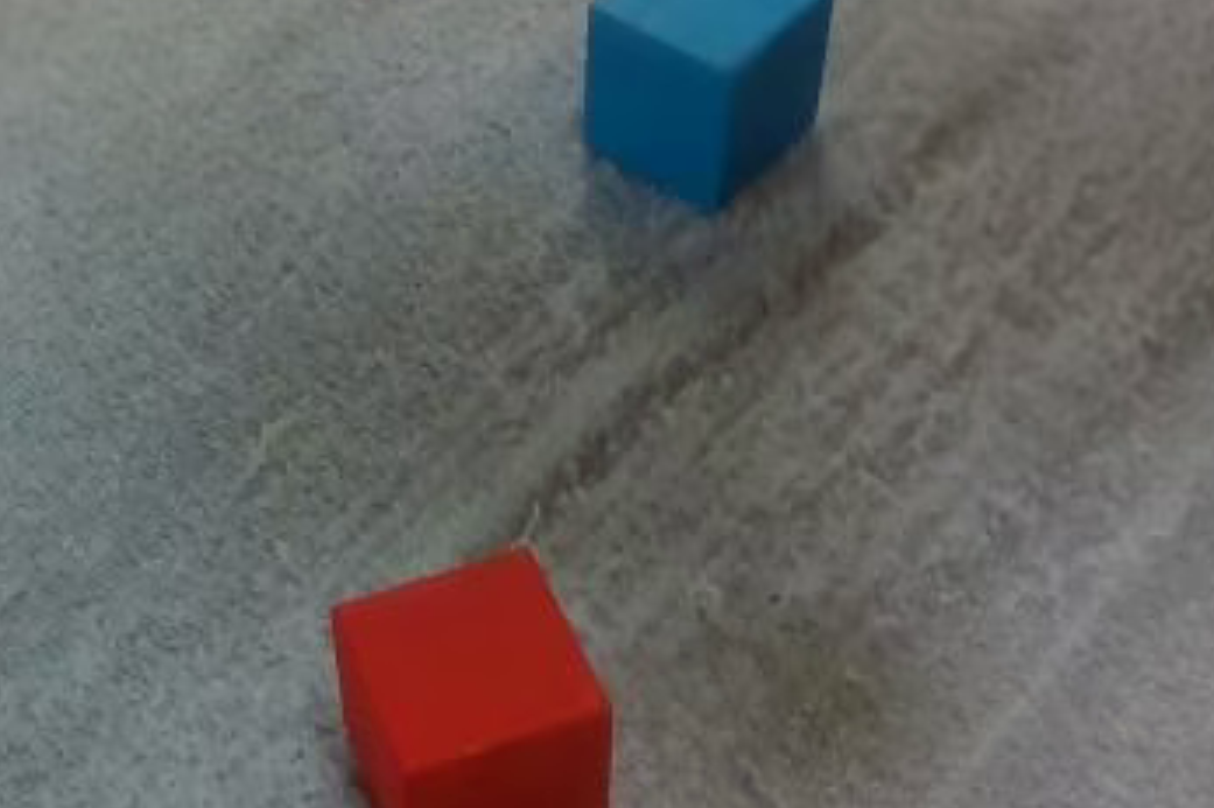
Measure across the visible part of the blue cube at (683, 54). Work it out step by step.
Physical span ≈ 5.6 cm
Edge pixels: (589, 8), (815, 120)
Apparent span = √((815 - 589)² + (120 - 8)²) = 252 px
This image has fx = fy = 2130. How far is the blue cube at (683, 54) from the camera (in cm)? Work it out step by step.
Distance = focal length × physical span / apparent span = 2130 × 5.6 / 252 = 47.3 cm
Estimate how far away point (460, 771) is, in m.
0.347
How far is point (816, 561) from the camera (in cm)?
40.1
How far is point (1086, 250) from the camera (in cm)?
44.2
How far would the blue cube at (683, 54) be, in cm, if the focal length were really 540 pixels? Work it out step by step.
Distance = focal length × physical span / apparent span = 540 × 5.6 / 252 = 12.0 cm
